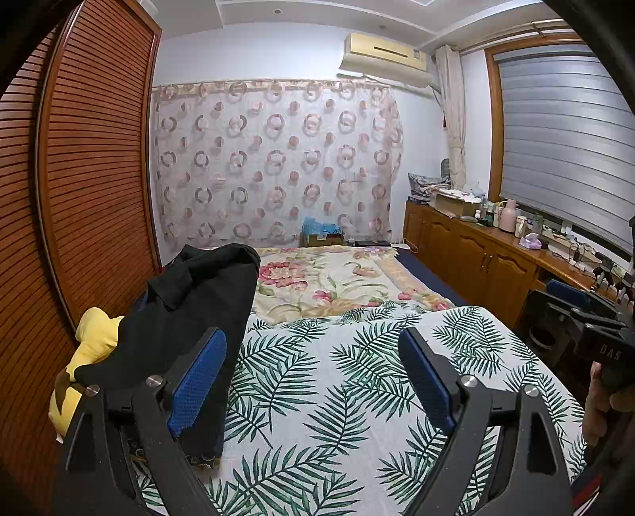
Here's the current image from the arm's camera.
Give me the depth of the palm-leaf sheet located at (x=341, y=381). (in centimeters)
Around 30.7 cm.
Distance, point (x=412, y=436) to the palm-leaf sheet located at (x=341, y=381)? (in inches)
They're about 4.8 in apart.
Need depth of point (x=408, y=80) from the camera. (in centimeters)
Maybe 158.3 cm.
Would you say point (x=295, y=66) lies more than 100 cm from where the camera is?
yes
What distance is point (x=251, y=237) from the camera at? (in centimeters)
202.8 cm from the camera.
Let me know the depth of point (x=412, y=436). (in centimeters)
Estimated at 22.2 cm.
